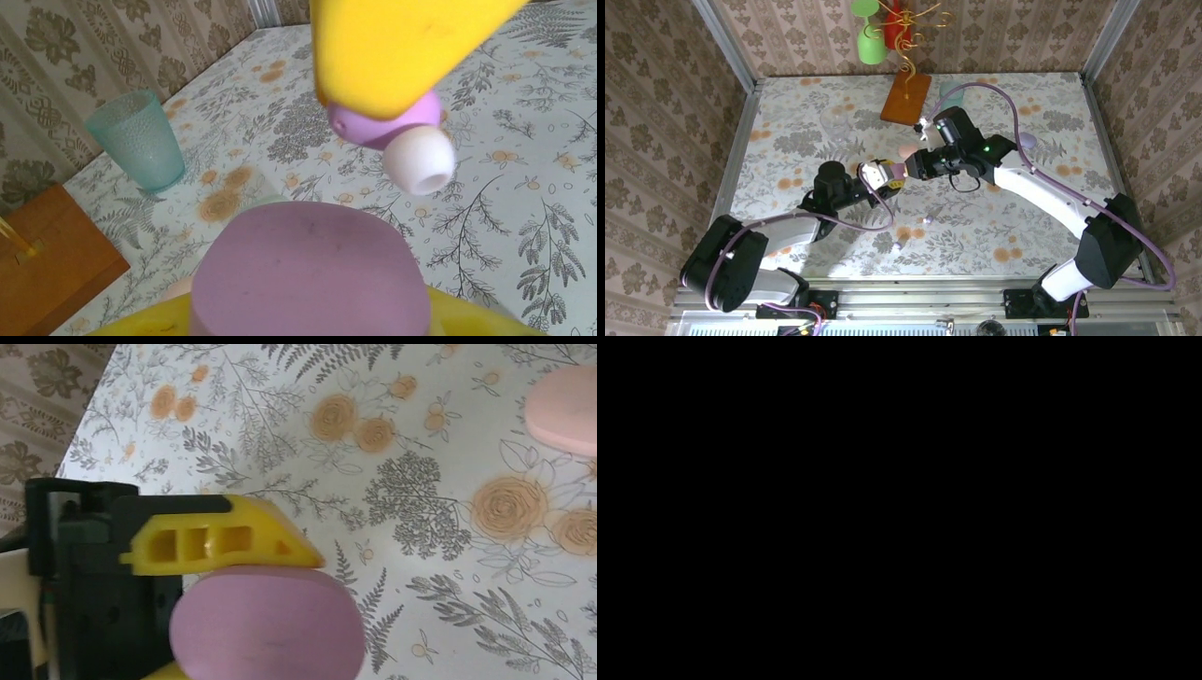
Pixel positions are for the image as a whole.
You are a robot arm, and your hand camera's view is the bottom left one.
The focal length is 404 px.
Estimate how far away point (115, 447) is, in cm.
47.9
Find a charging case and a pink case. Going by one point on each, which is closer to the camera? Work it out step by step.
Charging case: pixel (268, 632), depth ≈ 11.7 cm
Pink case: pixel (566, 411), depth ≈ 21.5 cm
Compare the depths: 11.7 < 21.5
Answer: charging case
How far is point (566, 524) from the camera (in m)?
0.228
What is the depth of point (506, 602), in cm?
23.7
